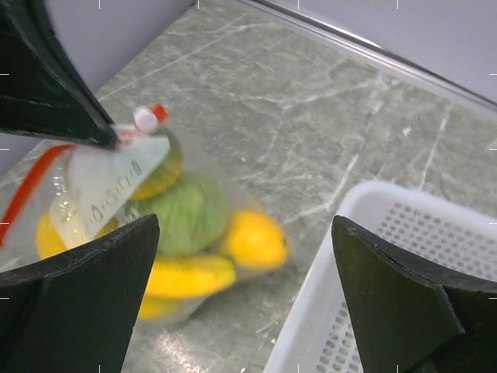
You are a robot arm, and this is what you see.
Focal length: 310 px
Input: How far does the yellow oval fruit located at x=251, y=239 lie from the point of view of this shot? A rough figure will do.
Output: 295 mm.
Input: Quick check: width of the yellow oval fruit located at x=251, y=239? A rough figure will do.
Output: 67 mm.
